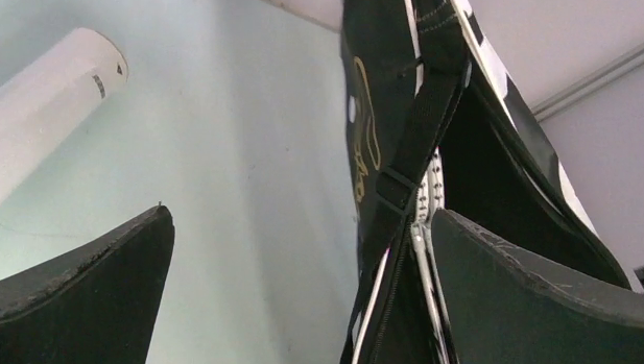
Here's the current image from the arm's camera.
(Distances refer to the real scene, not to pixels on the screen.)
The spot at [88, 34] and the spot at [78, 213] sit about 16.4 cm from each other.
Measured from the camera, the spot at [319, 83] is 64.9 cm away.
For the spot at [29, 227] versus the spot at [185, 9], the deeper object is the spot at [185, 9].
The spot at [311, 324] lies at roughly 48.1 cm from the camera.
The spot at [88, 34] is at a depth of 39.9 cm.
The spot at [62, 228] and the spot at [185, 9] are 32.4 cm apart.
